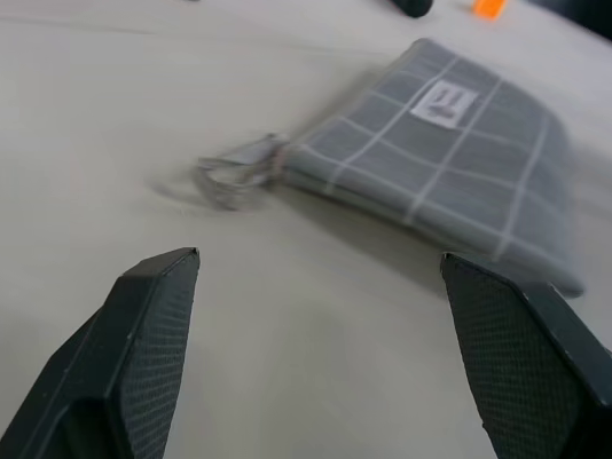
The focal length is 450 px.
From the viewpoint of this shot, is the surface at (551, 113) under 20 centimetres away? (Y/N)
N
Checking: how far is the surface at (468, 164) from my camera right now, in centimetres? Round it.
Estimated at 21 centimetres.
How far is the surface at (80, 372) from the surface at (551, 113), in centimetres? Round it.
It's about 31 centimetres.
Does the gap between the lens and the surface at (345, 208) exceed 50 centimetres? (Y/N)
N
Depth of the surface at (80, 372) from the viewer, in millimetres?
59 millimetres.
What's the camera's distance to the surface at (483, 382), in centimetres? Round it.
About 8 centimetres from the camera.
